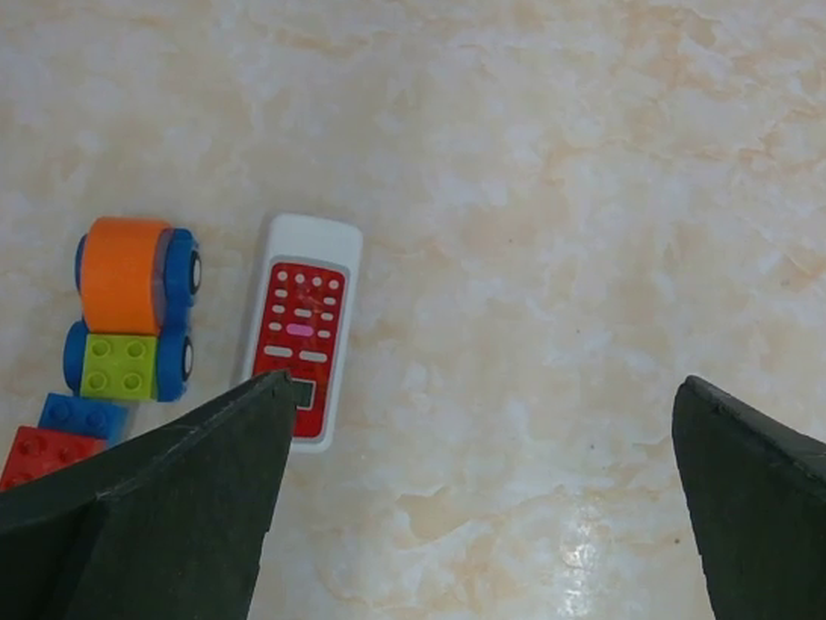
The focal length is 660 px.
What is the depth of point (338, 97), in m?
0.42
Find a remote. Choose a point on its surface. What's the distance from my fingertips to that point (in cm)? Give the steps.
Where the fingertips would meet: at (476, 394), depth ≈ 14.9 cm
Remote: at (298, 330), depth ≈ 36.3 cm
Forward = object depth - fingertip depth = 36.3 - 14.9 = 21.4 cm
Right of the fingertips ≈ -9.9 cm
Down from the fingertips ≈ -0.7 cm
Straight-line distance = √(forward² + right² + down²) = √(21.4² + (-9.9)² + (-0.7)²) = 23.6 cm
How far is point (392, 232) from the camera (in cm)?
40.7
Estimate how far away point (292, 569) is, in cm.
35.5
